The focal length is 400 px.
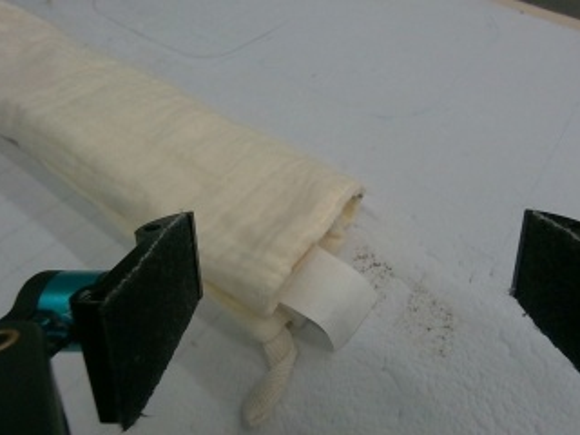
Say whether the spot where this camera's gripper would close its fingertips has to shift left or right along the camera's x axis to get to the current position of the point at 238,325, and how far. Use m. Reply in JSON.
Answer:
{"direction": "left", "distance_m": 0.035}

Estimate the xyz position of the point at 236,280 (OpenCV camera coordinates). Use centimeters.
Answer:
(-1.9, 2.3, 14.4)

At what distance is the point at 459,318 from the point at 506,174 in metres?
0.091

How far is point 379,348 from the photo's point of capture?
5.65 inches

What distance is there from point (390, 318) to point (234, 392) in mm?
63

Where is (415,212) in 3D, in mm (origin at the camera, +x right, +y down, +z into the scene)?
(60, -2, 183)

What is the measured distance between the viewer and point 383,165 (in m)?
0.203

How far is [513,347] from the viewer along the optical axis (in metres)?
0.143

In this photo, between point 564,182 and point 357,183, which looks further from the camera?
point 564,182

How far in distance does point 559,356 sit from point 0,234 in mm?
233

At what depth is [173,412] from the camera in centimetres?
13.2

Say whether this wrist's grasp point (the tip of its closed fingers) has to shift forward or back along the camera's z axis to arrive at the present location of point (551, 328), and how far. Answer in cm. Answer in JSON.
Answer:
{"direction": "back", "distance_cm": 2.8}

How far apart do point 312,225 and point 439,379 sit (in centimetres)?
7.2

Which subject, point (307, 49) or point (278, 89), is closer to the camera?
point (278, 89)

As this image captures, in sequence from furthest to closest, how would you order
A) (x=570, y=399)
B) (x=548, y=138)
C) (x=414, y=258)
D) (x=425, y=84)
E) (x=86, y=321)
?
(x=425, y=84), (x=548, y=138), (x=414, y=258), (x=570, y=399), (x=86, y=321)

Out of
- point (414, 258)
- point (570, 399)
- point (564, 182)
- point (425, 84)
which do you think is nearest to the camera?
point (570, 399)

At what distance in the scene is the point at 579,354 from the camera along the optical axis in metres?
0.075

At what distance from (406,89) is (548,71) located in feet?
0.350

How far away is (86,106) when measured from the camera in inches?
7.82

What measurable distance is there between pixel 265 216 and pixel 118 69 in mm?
131

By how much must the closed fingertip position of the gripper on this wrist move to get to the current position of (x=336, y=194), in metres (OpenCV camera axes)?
(0.003, -0.016, 0.050)

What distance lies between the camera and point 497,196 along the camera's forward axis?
0.188 metres

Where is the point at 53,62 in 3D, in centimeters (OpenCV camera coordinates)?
(-12.9, -8.5, 22.3)

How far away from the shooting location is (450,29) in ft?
0.961

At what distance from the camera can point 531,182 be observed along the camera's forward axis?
0.195 meters

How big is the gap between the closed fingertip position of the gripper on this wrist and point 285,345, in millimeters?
55

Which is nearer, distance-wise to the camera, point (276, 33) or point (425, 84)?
point (425, 84)
